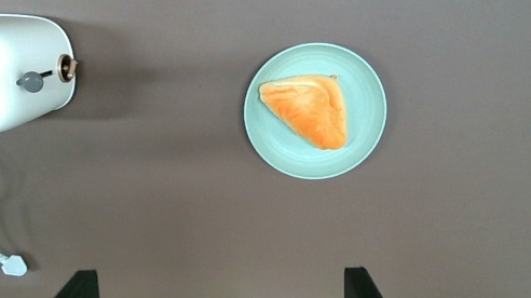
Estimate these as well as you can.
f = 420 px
What would it take, sideways and vertically, for the arm to point at the toaster button at [32, 83]? [centimetres] Answer: 24.1 cm to the left and 5.6 cm up.
how far ahead of the gripper tips is the toaster button at [32, 83] along its axis
[centimetres] Answer: About 32.3 cm.
